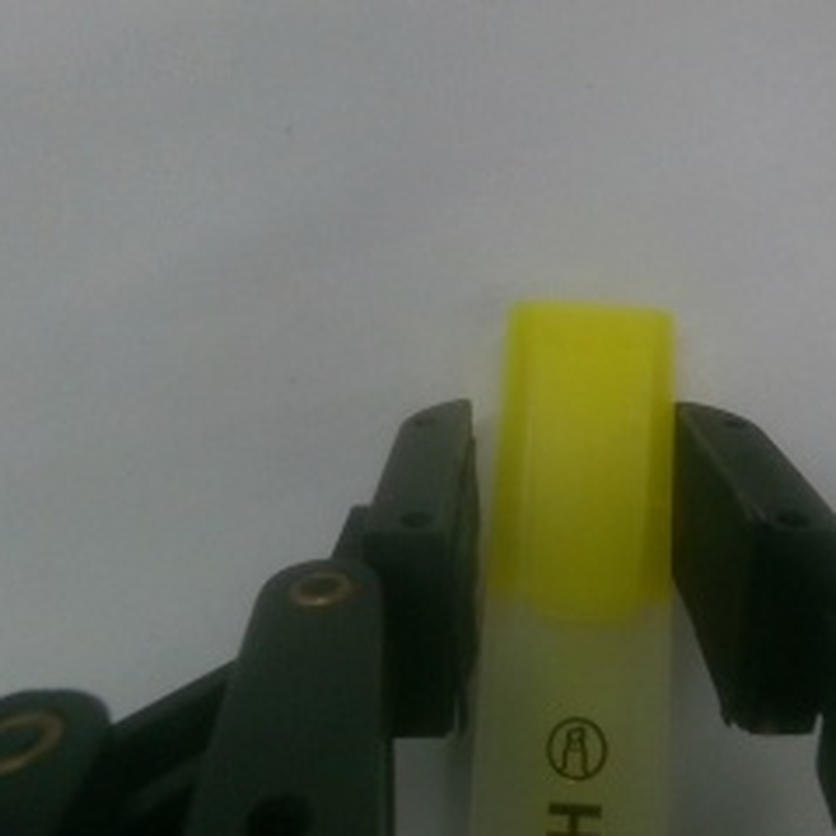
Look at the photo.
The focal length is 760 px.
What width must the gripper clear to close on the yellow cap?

0.021 m.

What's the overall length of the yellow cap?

0.038 m.

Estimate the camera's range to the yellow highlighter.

0.088 m.

